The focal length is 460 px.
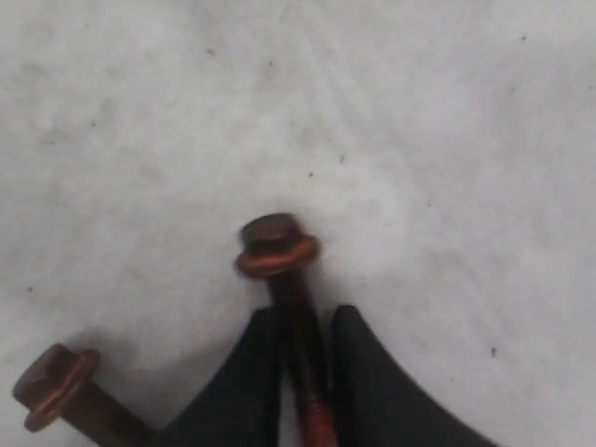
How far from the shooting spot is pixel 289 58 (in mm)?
100

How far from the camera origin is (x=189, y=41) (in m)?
0.10

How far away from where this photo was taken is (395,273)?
0.12 metres

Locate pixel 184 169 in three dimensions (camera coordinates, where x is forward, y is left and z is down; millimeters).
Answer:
(103, 26, -8)

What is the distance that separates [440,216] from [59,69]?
3.62 inches

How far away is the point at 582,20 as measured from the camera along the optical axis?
4.20 inches

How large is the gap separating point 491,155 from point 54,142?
10.0cm

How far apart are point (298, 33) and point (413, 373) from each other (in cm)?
9.1

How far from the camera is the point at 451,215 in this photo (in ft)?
0.37

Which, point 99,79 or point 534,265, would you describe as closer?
point 99,79

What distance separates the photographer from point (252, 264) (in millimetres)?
103

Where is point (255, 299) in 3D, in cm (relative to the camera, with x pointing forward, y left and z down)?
(11.2, 1.1, 2.4)

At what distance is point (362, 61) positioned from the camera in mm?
103

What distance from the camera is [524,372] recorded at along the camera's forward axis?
12.7 cm

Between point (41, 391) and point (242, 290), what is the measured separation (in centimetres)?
4.7

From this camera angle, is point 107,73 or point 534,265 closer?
point 107,73
